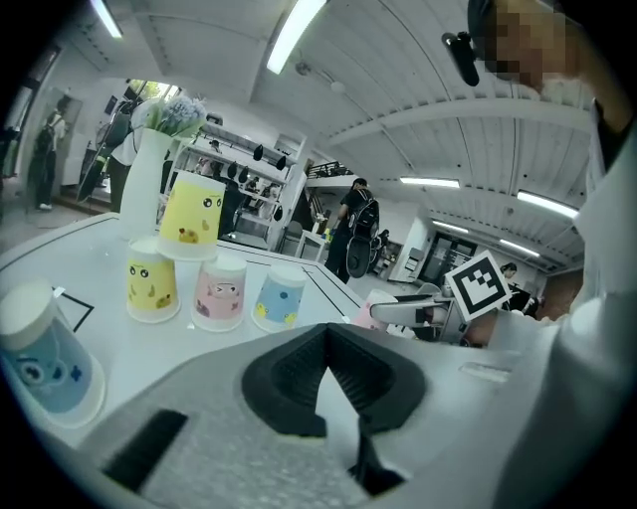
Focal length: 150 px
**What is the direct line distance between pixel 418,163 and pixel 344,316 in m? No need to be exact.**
The estimated distance from pixel 344,316 to pixel 418,163 is 3.6m.

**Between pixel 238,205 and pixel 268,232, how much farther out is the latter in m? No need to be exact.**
The difference in camera distance, pixel 268,232 minus pixel 238,205, is 1.3m.

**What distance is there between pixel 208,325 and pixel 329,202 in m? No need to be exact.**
Pixel 208,325 and pixel 329,202 sit about 6.2m from each other.

